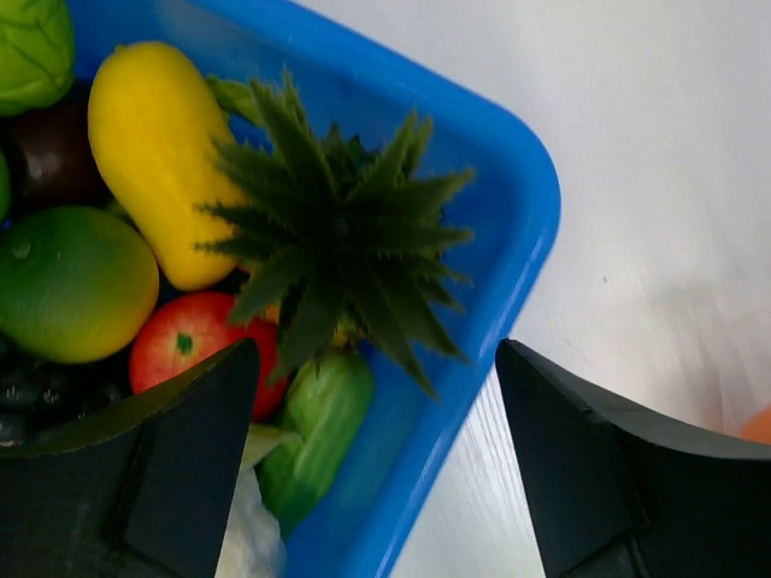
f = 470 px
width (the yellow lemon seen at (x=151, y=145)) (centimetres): 6.4
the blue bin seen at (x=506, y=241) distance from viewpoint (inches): 7.2
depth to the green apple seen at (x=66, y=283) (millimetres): 200
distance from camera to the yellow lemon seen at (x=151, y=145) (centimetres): 21.5
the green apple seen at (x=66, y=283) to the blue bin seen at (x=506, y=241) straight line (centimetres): 18.6
